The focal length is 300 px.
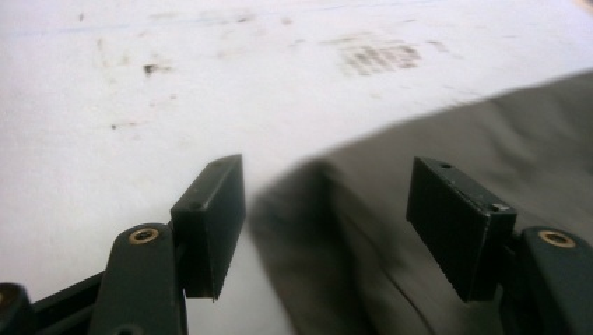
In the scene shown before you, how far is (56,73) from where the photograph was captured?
0.15 m

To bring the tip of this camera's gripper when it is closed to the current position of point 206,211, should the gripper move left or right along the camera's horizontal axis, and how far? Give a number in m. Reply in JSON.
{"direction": "left", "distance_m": 0.030}

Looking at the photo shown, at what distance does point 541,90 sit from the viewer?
8.93 inches

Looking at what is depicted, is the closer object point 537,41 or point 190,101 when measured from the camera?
point 190,101

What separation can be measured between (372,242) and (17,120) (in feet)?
0.54

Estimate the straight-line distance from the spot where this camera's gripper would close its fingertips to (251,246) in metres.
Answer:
0.04

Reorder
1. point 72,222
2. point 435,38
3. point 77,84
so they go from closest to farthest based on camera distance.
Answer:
point 72,222, point 77,84, point 435,38

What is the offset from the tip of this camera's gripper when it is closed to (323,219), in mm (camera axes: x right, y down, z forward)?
(2, 16, 22)

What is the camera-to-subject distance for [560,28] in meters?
0.32

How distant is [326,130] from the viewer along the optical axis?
0.17m

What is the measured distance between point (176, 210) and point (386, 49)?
8.16 inches

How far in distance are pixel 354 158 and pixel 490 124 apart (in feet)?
0.34

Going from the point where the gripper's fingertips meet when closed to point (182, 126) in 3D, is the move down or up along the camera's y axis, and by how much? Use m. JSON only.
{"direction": "up", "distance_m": 0.028}

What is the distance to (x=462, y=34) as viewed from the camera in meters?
0.27

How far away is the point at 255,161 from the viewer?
0.481 ft

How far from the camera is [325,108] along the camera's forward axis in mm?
177

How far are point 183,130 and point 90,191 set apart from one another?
0.156 ft

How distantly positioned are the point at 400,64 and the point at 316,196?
0.13m

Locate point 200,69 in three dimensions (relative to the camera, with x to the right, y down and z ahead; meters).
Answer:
(-0.055, -0.057, 0.173)

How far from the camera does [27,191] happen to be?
0.12 m

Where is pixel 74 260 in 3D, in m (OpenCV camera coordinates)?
(-0.080, 0.033, 0.108)

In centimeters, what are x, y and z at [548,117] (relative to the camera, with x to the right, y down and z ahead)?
(17.4, -3.5, 20.9)

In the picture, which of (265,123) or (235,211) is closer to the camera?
(235,211)

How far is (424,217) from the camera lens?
0.308 ft

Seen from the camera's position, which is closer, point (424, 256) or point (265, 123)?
point (424, 256)

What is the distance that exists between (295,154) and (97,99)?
10.1cm

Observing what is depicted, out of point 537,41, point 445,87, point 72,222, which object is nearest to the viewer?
point 72,222
